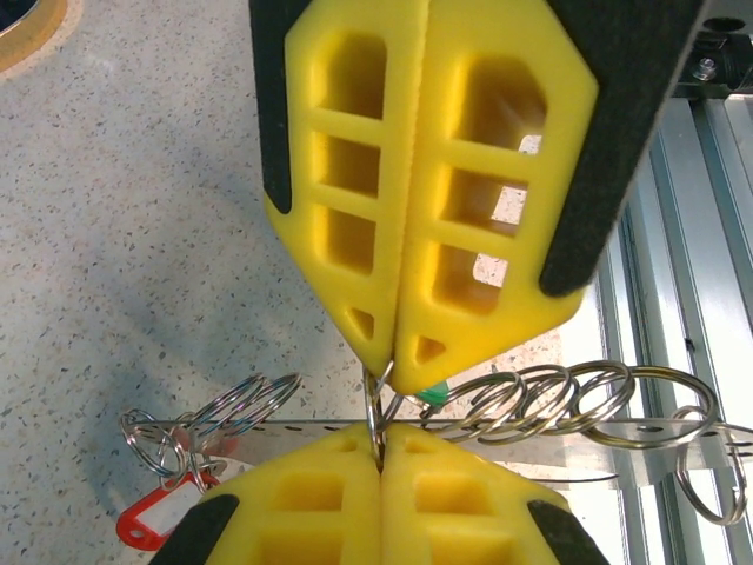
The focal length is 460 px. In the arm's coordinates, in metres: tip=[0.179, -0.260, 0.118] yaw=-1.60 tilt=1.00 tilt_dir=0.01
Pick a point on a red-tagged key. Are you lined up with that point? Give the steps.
Red-tagged key: at (147, 523)
Spot straight below the gripper: (401, 499)
Offset right in the picture ≈ -0.104 m
Offset up in the picture ≈ -0.010 m
Picture right, in the arm's axes = (cos(yaw), sin(yaw)) = (cos(-1.60), sin(-1.60)) = (-0.029, -1.000)
Picture up, in the arm's axes = (-sin(yaw), cos(yaw)) = (1.000, -0.029)
Move = offset right × picture right + offset up × picture up = -0.104 × (-0.029, -1.000) + (-0.010) × (1.000, -0.029) = (-0.007, 0.104) m
New position = tip + move = (0.179, -0.260) + (-0.007, 0.104) = (0.172, -0.156) m
Distance to move = √((-0.007)² + 0.104²) = 0.104 m
Lined up (within 0.02 m)? 0.104 ≥ 0.02, so no
